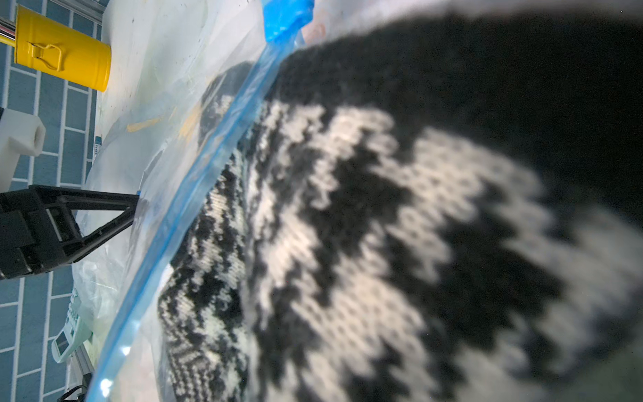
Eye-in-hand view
The spot at (x=151, y=35) lies at roughly thirteen inches from the camera.
Measured point to point, the spot at (x=151, y=35) and the spot at (x=80, y=383) are twenty-six inches apart.
Seen from the camera, of the spot at (x=123, y=35) and the spot at (x=84, y=195) the further one is the spot at (x=123, y=35).
Of the spot at (x=56, y=23) and the spot at (x=139, y=72), the more remote from the camera is the spot at (x=56, y=23).
The camera sees the spot at (x=80, y=383) at a depth of nineteen inches.
